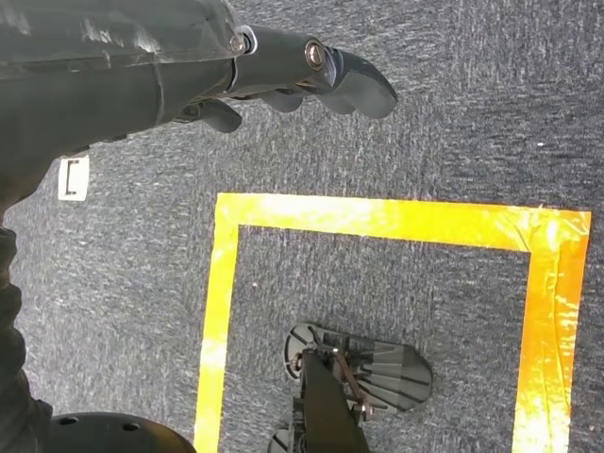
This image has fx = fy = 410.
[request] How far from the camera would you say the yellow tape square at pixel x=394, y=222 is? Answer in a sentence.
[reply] The yellow tape square at pixel x=394, y=222 has a depth from the camera of 0.668 meters.
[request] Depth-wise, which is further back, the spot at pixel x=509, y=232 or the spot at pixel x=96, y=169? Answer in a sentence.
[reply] Depth comparison of the spot at pixel x=509, y=232 and the spot at pixel x=96, y=169: the farther is the spot at pixel x=96, y=169.
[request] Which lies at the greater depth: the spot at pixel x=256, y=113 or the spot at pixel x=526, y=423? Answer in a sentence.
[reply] Seen from the camera, of the spot at pixel x=256, y=113 and the spot at pixel x=526, y=423 the further one is the spot at pixel x=256, y=113.
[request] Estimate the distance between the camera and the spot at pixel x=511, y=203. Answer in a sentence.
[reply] From the lens, the spot at pixel x=511, y=203 is about 0.594 meters away.
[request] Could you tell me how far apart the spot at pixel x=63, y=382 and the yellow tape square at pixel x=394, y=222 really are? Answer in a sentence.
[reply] From the spot at pixel x=63, y=382 to the yellow tape square at pixel x=394, y=222 it is 0.989 meters.
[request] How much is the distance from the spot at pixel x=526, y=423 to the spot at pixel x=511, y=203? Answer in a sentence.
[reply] The straight-line distance between the spot at pixel x=526, y=423 and the spot at pixel x=511, y=203 is 0.306 meters.
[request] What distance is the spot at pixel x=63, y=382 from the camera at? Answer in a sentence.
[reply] Seen from the camera, the spot at pixel x=63, y=382 lies at a depth of 1.065 meters.
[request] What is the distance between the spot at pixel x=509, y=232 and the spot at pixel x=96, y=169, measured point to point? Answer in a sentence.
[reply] The Euclidean distance from the spot at pixel x=509, y=232 to the spot at pixel x=96, y=169 measures 0.967 meters.
